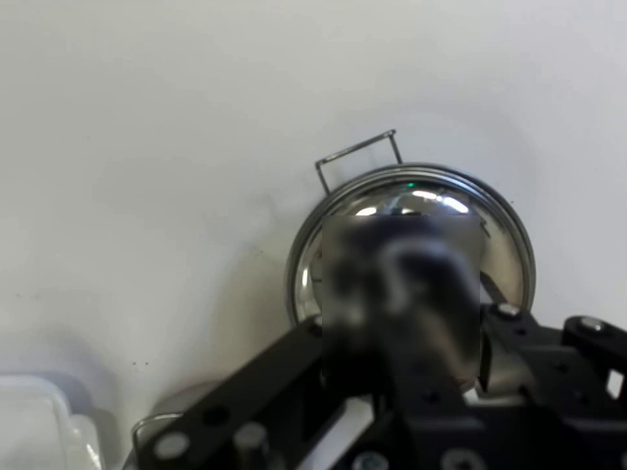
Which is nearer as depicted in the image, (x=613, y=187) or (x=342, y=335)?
(x=342, y=335)

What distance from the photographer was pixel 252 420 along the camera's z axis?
88 millimetres

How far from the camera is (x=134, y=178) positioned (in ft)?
0.733

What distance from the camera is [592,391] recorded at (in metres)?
0.089

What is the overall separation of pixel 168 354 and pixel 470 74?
0.650ft

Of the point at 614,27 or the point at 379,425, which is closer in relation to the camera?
the point at 379,425

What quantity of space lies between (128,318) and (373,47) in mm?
174

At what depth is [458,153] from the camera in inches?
8.57

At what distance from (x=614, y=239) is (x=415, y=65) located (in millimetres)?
129

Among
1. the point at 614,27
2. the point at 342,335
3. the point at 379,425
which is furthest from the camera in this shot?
the point at 614,27

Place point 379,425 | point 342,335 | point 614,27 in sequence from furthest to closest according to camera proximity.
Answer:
point 614,27, point 342,335, point 379,425

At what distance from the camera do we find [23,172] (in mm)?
223

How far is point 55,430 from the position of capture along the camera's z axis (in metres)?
0.245

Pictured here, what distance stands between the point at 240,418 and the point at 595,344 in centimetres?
8.4

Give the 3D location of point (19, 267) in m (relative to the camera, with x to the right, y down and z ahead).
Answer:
(-0.140, 0.015, 0.235)

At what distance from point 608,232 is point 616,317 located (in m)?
0.046

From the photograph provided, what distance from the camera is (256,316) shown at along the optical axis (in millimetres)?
241

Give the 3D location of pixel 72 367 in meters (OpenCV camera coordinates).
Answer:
(-0.122, 0.068, 0.249)

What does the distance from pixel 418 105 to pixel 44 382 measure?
8.86 inches

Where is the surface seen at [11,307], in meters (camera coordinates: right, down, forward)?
(-0.147, 0.036, 0.240)

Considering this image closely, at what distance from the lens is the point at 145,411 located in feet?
0.839

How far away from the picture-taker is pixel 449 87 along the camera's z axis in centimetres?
21.0

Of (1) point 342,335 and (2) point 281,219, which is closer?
(1) point 342,335
